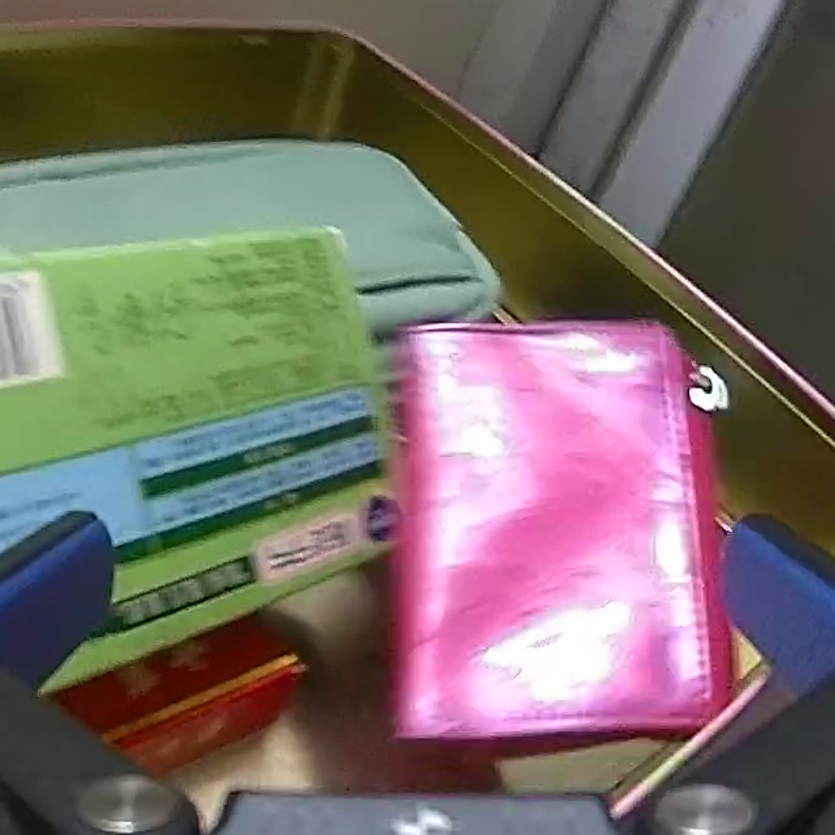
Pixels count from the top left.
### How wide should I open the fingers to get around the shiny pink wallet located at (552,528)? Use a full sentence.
For the shiny pink wallet located at (552,528), the width is 7.1 centimeters.

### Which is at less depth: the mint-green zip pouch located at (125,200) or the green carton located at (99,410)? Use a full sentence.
For the mint-green zip pouch located at (125,200) versus the green carton located at (99,410), closer to the camera is the green carton.

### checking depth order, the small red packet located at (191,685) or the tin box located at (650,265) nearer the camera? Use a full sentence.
From the camera's viewpoint, the closer of the small red packet located at (191,685) and the tin box located at (650,265) is the small red packet.

